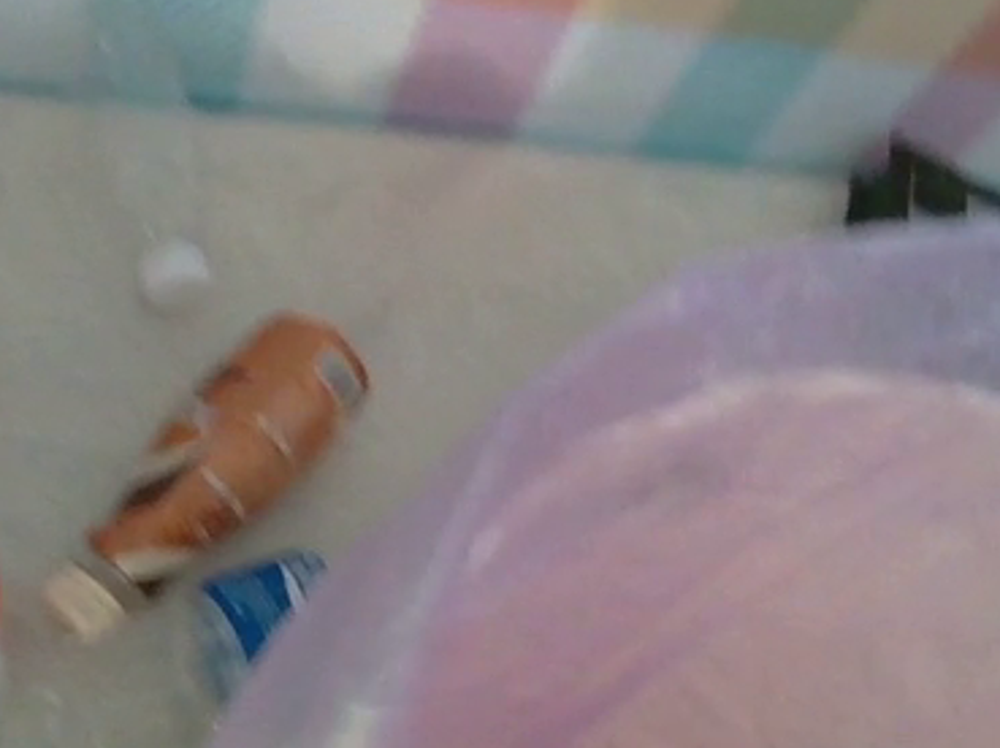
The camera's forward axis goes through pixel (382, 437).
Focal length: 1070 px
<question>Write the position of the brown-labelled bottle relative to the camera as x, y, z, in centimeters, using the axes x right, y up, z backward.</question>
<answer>(-6.4, -0.5, -43.2)</answer>
